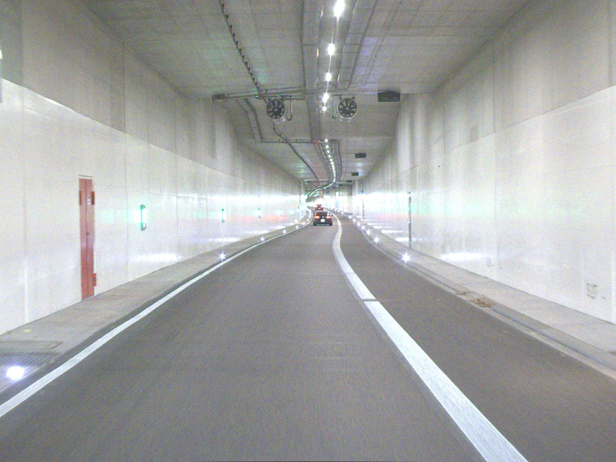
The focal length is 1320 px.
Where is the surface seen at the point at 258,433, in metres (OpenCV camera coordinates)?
(-0.35, 1.41, 9.24)

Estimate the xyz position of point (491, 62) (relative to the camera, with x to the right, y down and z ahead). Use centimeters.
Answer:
(403, -369, 2908)

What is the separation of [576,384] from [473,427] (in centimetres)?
261

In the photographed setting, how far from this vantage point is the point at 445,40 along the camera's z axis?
2713 cm

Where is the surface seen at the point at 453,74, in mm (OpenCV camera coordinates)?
(3773, -4013, 34192)

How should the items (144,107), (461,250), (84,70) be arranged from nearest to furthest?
(84,70), (144,107), (461,250)

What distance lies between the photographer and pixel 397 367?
1311cm

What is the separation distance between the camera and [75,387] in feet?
37.7

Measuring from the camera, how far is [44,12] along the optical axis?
57.6ft

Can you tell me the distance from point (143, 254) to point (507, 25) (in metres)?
8.78

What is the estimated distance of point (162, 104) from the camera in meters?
31.1

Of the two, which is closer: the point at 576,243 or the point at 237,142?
the point at 576,243

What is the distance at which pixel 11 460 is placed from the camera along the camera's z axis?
8139 mm

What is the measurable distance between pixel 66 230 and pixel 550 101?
27.2ft

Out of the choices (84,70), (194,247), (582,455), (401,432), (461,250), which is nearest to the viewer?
(582,455)

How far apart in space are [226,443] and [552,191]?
14115mm

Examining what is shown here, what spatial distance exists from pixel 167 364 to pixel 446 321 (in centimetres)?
623

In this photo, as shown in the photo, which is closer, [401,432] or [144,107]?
[401,432]

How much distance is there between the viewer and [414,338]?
15.9 metres

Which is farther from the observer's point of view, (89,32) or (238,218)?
(238,218)

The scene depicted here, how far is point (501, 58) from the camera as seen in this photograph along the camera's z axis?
27495 mm

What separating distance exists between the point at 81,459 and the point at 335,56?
22392 millimetres

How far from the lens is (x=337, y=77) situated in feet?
112
